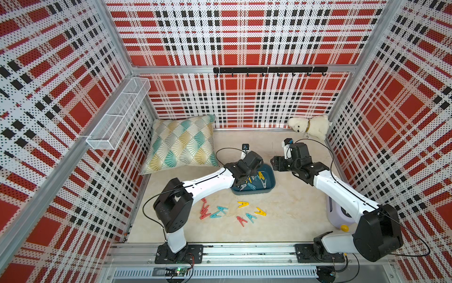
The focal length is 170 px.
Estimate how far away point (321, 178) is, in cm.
56.3
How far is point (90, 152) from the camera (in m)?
0.676
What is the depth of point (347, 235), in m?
0.531
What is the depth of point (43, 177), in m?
0.509
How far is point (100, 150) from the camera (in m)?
0.723
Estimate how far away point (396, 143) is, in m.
0.720
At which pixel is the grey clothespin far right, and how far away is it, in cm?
(264, 184), 95.4 cm
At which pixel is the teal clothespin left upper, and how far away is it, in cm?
(222, 209), 88.0 cm
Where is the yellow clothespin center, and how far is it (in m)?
(243, 204), 0.888 m
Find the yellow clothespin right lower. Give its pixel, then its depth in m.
(260, 211), 0.869 m
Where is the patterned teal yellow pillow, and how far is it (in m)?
(186, 142), 0.947 m
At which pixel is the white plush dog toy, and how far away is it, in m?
(318, 126), 1.158 m
